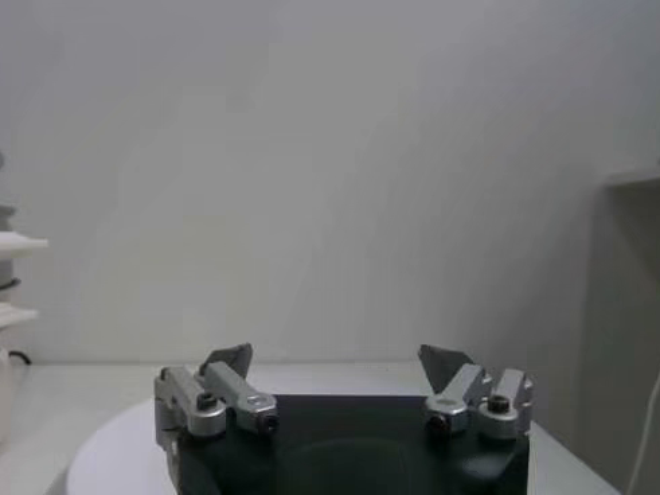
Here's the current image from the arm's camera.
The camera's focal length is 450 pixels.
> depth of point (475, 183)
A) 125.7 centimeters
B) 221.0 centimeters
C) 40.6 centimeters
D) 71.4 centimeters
D
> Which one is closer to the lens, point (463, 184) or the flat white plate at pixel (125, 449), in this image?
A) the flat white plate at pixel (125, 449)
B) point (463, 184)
A
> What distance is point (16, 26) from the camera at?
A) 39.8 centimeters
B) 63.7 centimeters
B
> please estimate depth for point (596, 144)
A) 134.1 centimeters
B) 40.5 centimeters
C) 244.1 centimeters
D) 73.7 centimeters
D
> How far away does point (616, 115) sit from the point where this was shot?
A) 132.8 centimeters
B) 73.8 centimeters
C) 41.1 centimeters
B
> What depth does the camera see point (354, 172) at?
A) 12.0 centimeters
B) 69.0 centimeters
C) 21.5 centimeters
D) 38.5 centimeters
B
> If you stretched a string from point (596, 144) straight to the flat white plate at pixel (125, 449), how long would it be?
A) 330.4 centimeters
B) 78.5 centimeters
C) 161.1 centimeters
B
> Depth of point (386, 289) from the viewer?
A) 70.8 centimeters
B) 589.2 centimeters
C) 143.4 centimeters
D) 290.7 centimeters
A
